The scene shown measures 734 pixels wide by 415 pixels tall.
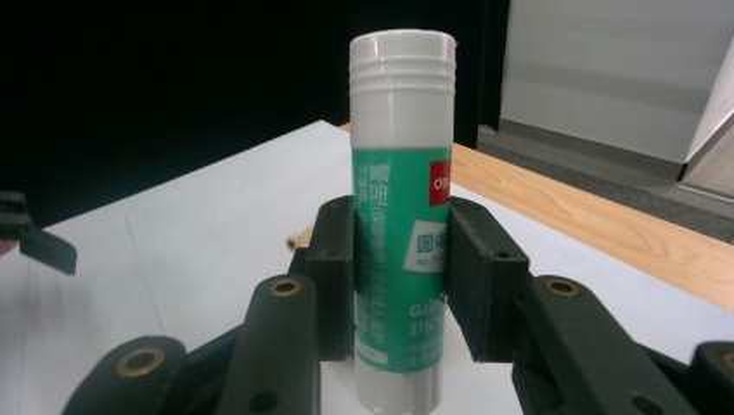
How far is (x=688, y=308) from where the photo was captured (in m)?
0.242

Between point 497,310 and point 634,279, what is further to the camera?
point 634,279

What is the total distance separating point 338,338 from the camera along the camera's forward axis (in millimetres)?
75

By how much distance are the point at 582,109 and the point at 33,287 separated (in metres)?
1.690

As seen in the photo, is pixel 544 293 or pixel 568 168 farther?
pixel 568 168

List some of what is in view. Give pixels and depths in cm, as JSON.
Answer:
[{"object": "ridged white cap", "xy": [402, 97], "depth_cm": 8.5}]

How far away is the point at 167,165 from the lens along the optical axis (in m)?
0.661

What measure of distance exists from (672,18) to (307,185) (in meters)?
1.371

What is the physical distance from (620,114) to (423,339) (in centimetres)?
164.1

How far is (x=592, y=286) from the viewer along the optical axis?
0.266m

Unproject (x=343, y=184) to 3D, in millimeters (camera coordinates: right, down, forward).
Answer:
(-26, -26, 431)

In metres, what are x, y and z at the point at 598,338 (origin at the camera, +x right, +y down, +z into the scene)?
(0.035, 0.020, 0.056)

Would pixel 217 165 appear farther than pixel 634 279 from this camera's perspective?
Yes

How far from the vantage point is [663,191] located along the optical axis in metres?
1.383

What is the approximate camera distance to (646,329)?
23.4cm

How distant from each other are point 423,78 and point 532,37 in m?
1.687

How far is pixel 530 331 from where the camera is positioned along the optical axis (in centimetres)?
6.8

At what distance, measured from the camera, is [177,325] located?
0.290 m
